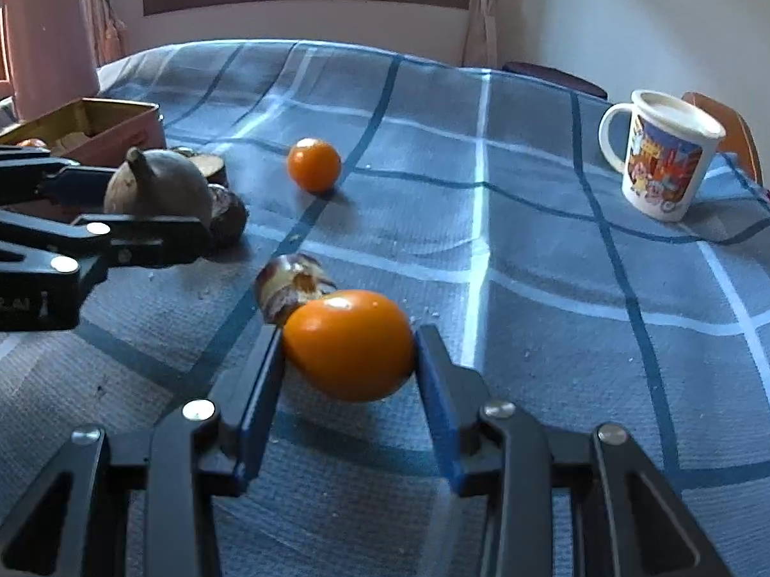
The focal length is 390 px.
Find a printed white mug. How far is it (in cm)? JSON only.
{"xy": [672, 139], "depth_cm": 22.4}
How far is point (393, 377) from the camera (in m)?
0.10
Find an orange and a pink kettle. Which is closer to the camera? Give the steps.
Orange: at (349, 341), depth: about 10.3 cm
Pink kettle: at (43, 15), depth: about 32.6 cm
Depths: 10.3 < 32.6
Answer: orange
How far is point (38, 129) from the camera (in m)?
0.29
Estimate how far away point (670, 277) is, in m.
0.20
